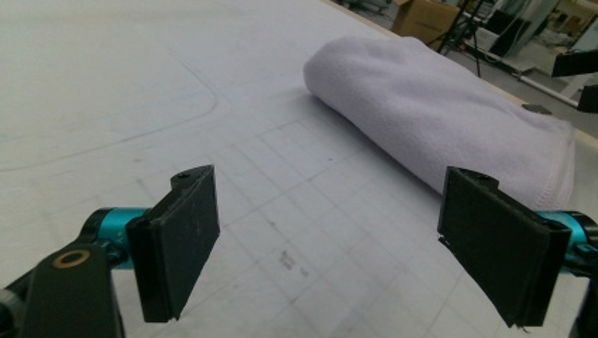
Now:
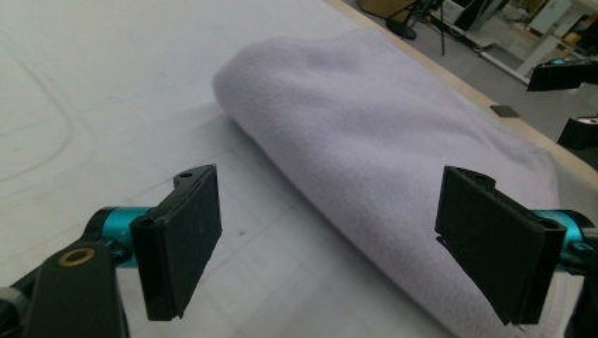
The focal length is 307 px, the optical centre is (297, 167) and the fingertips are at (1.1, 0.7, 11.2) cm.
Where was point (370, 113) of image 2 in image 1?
[416, 83]
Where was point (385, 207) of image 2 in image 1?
[431, 137]
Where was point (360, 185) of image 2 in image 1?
[412, 122]
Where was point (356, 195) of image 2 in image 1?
[409, 129]
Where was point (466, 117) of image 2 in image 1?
[493, 97]
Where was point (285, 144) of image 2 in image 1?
[358, 100]
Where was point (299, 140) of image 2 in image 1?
[368, 96]
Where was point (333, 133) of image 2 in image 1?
[391, 93]
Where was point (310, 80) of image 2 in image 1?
[372, 63]
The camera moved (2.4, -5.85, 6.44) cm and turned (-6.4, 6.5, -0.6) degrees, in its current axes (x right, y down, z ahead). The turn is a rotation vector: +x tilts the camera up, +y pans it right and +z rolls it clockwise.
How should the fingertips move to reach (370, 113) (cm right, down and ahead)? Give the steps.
Same point in image 1: (416, 83)
Lens distortion: small
Without the rotation = (416, 83) rotated by (6.4, -6.5, 0.6) degrees = (382, 50)
Shift in y = 50 - 113 = -63 px
Pixels from centre = 50 - 167 = -117 px
Depth = (focal length * move down - pixels from centre * move ahead) / shift = (307 * (-5.85) - (-117) * 6.44) / (-63) = (-1795.95 - (-753.48)) / (-63) = -1042.47 / (-63) = 16.5 cm
Right of the camera = (x - centre x) * depth / focal length = (370 - 297) * 16.5 / 307 = 3.9 cm
Down from the camera = (y - centre y) * depth / focal length = (113 - 167) * 16.5 / 307 = -2.9 cm
Offset = (right, down, depth) - fingertips = (3.9, -2.9, 16.5) - (1.1, 0.7, 11.2) = (2.8, -3.6, 5.3) cm
Between the fingers? no
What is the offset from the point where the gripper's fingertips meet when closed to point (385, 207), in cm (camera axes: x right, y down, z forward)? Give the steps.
Same point in image 1: (431, 137)
Lens distortion: small
Without the rotation = (431, 137) rotated by (6.4, -6.5, 0.6) degrees = (394, 105)
Shift in y = 105 - 207 = -102 px
Pixels from centre = 105 - 167 = -62 px
Depth = (focal length * move down - pixels from centre * move ahead) / shift = (307 * (-5.85) - (-62) * 6.44) / (-102) = (-1795.95 - (-399.28)) / (-102) = -1396.67 / (-102) = 13.7 cm
Right of the camera = (x - centre x) * depth / focal length = (385 - 297) * 13.7 / 307 = 3.9 cm
Down from the camera = (y - centre y) * depth / focal length = (207 - 167) * 13.7 / 307 = 1.8 cm
Offset = (right, down, depth) - fingertips = (3.9, 1.8, 13.7) - (1.1, 0.7, 11.2) = (2.8, 1.1, 2.5) cm
Between the fingers? no
